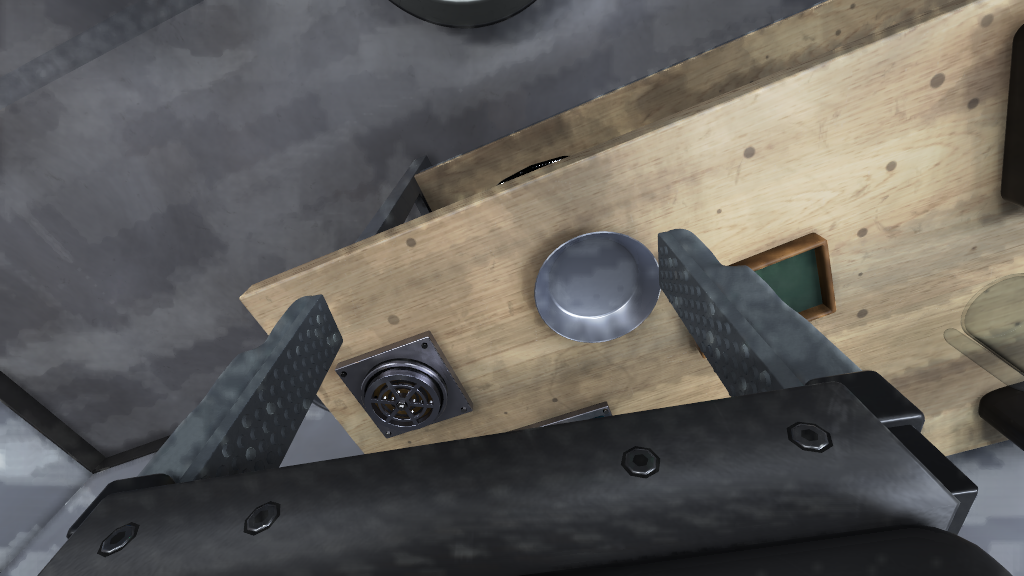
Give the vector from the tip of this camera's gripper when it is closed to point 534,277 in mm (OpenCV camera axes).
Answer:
(35, -13, 408)

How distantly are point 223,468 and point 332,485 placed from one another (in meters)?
0.048

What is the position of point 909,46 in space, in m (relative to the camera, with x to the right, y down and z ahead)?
(0.392, -0.238, 0.447)

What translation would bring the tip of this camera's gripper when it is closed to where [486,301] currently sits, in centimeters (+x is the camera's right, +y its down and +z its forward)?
(-2.6, 1.7, 42.2)

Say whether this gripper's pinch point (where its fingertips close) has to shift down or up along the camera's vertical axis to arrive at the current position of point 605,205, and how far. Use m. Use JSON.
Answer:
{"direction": "up", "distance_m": 0.095}

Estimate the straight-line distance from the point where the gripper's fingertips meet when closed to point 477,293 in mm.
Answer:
418

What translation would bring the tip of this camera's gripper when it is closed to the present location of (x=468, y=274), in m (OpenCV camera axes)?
(-0.047, -0.017, 0.403)

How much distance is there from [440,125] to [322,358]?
1.293m

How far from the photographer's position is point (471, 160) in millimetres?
1135

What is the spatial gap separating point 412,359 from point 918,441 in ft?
1.855

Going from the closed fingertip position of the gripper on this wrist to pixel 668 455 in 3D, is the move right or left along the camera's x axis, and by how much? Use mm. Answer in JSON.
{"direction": "right", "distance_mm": 27}

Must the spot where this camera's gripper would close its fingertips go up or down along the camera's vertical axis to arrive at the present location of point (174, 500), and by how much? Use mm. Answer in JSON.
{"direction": "down", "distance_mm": 31}

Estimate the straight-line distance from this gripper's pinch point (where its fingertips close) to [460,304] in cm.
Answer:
42.8

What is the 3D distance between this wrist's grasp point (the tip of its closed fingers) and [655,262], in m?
0.404

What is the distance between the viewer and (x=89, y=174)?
1.371 metres

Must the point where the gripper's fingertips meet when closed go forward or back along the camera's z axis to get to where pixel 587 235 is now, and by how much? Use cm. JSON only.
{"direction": "forward", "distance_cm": 34.8}

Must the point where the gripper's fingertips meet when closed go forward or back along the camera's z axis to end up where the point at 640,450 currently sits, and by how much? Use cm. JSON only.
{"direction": "back", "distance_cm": 9.4}

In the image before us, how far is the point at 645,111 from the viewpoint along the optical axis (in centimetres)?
108.9

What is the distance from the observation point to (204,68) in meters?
1.241

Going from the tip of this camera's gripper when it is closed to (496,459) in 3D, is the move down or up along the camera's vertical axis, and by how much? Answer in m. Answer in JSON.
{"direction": "down", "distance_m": 0.023}
